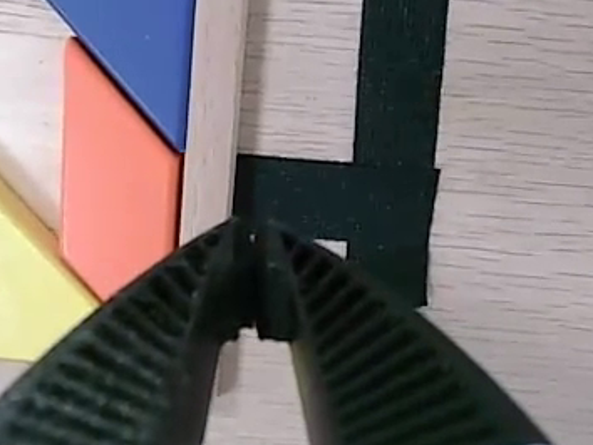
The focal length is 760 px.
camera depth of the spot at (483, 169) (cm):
17.1
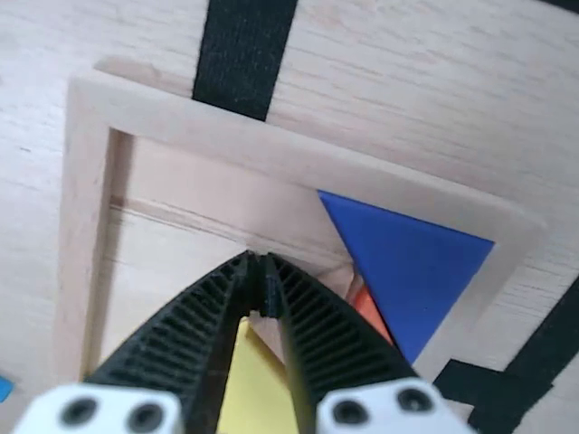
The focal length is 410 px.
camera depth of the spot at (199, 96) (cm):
10.0
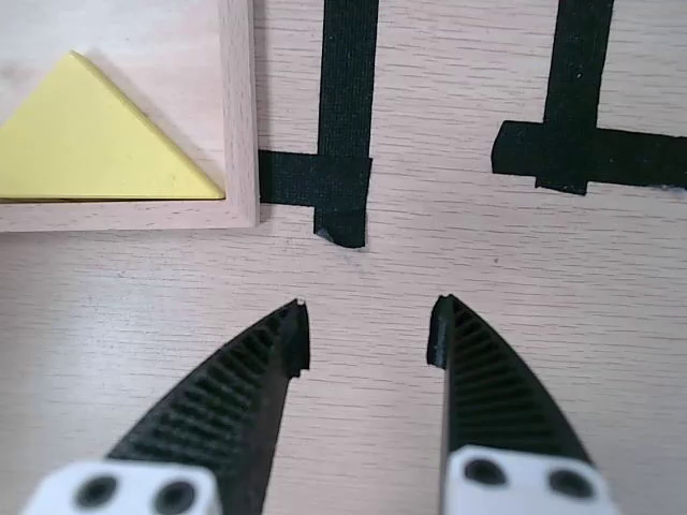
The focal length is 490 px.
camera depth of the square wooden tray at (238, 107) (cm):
16.5
